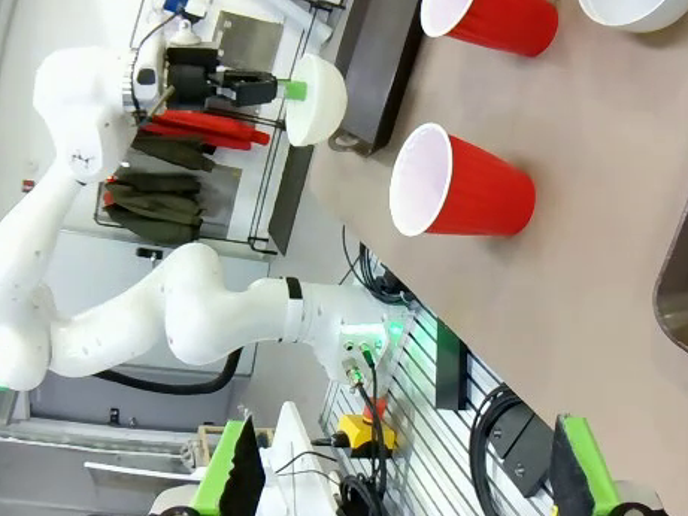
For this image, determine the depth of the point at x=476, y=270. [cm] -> The estimated depth of the point at x=476, y=270 from the camera is 53.4 centimetres.
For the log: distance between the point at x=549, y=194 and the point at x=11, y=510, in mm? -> A string stretched from the point at x=549, y=194 to the point at x=11, y=510 would measure 2364 millimetres.
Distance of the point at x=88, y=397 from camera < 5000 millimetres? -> yes
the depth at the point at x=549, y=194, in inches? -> Measured from the camera, the point at x=549, y=194 is 17.7 inches away.
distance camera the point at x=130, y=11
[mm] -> The point at x=130, y=11 appears at a camera distance of 3305 millimetres.
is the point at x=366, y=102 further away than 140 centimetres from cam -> no
